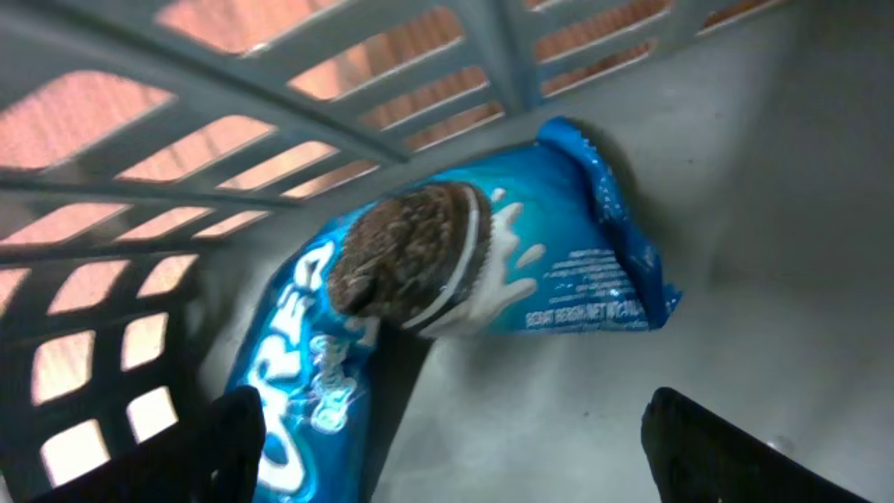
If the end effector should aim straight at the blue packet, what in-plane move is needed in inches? 0.5 in to the right and 1.1 in up
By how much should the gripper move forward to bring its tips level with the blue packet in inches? ~0.8 in
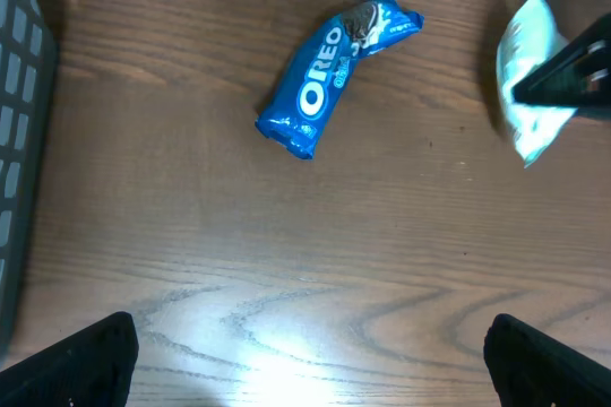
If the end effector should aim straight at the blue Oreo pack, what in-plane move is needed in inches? 2.1 in to the right and 2.8 in up
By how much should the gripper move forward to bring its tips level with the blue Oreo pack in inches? ~11.1 in
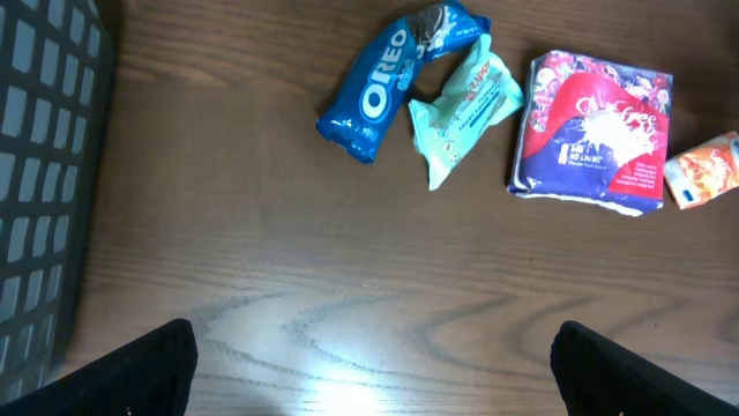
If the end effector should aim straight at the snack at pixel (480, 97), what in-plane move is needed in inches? 3.6 in to the right and 0.7 in up
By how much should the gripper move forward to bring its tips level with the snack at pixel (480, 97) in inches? ~10.0 in
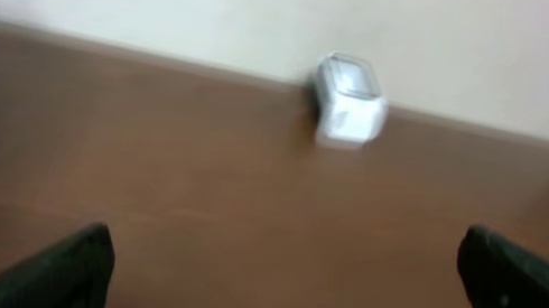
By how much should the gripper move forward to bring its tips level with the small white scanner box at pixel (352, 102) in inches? ~16.0 in
